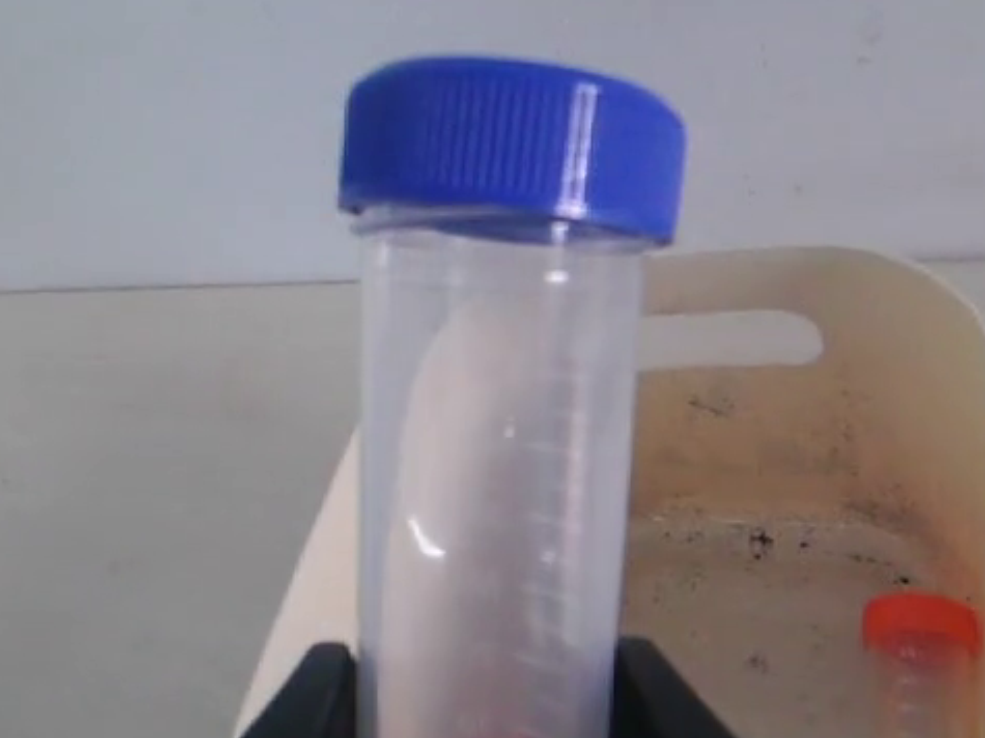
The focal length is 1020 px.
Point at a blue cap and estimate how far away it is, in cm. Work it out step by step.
Pixel: (538, 139)
Edges: (347, 127), (683, 160)
Size in pixels = √((683 - 347)² + (160 - 127)²) = 338 px
Actual size ≈ 3.1 cm
Depth = focal length · actual size / size in pixels = 1020 · 3.1 / 338 = 9.4 cm
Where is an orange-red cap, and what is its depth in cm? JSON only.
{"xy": [903, 612], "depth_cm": 34.3}
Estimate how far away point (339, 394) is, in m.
0.533
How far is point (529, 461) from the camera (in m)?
0.099
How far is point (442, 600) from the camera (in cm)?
10.1
